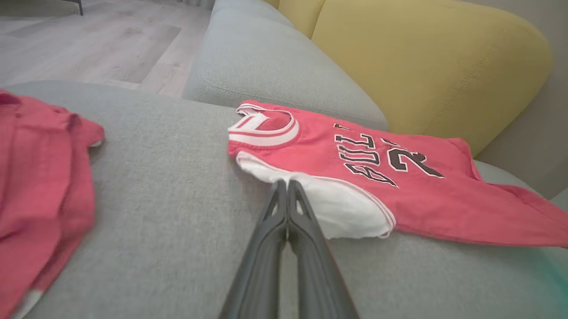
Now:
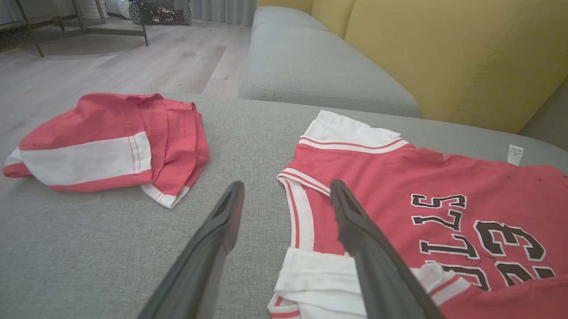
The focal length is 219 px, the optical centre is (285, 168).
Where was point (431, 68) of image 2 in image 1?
[402, 84]
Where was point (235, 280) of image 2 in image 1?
out of view
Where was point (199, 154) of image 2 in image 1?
[71, 217]
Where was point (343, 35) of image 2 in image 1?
[310, 35]
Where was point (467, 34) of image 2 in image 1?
[442, 53]
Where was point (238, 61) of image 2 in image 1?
[193, 47]
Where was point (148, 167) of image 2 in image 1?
out of view
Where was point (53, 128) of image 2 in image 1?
out of view
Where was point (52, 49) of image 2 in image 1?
out of view
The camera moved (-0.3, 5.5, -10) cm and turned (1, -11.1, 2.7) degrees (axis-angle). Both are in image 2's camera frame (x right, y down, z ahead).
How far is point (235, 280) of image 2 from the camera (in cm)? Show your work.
Same point in image 1: out of view, so can't triangulate
Depth ≈ 17.6 cm
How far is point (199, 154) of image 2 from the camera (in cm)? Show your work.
Same point in image 1: (71, 217)
Lens distortion: too large to triangulate
Depth ≈ 25.2 cm
